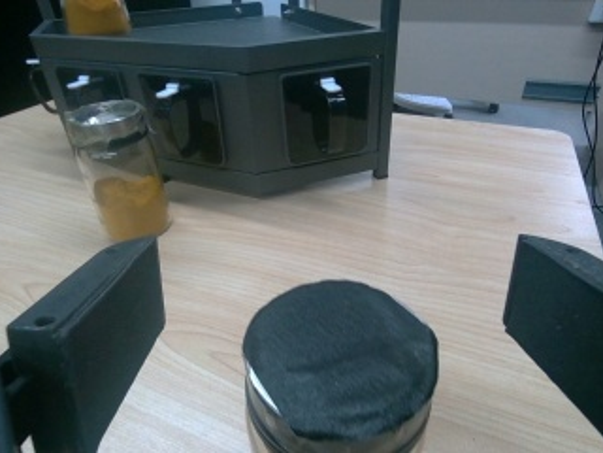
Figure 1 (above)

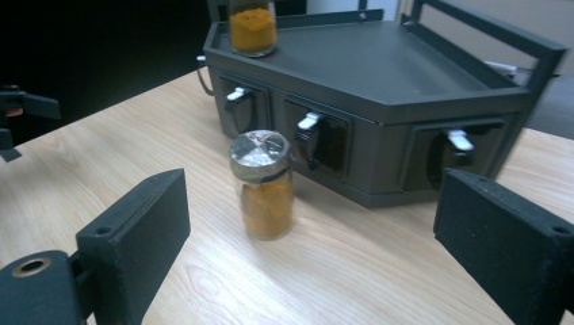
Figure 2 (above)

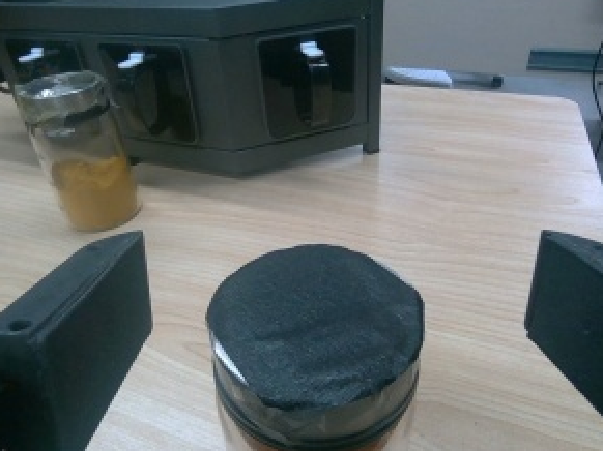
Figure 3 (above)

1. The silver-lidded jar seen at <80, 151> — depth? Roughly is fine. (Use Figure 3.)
Somewhere near 36 centimeters.
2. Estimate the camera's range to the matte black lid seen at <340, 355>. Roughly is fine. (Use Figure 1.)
Roughly 13 centimeters from the viewpoint.
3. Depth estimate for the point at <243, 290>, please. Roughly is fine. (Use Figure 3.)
14 centimeters, roughly.
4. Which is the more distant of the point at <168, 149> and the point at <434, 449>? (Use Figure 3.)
The point at <168, 149>, I'd say.
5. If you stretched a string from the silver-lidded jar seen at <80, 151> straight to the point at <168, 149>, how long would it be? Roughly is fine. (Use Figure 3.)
Roughly 12 centimeters in a straight line.
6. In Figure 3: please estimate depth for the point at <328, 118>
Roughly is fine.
43 centimeters or so.
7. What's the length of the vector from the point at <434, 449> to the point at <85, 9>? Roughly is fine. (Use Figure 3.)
Approximately 45 centimeters.
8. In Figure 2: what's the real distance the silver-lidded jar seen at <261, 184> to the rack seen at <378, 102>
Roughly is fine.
It comes to 14 centimeters.
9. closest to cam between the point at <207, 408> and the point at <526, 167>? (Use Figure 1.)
The point at <207, 408> is closer to the camera.
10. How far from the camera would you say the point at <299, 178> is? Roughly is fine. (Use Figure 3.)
Somewhere near 46 centimeters.
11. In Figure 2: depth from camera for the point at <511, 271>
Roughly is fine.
I'd estimate 7 centimeters.
